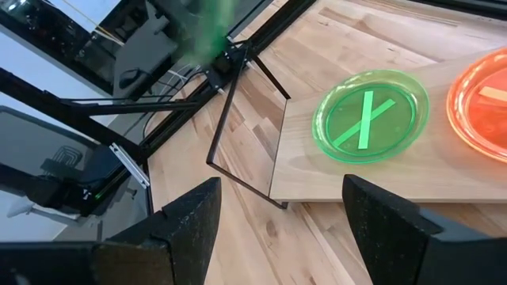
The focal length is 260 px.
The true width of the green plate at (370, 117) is six inches.
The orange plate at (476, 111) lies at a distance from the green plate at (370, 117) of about five inches.
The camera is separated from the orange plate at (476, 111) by twelve inches.
